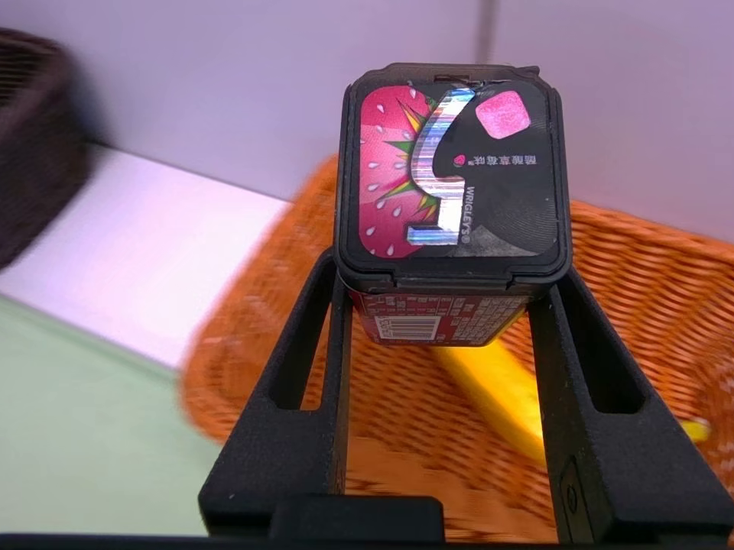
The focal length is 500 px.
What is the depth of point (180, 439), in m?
0.306
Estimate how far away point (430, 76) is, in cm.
9.0
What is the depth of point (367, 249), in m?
0.084
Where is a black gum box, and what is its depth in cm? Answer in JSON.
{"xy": [455, 243], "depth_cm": 8.4}
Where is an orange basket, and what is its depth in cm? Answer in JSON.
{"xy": [730, 323], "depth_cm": 28.6}
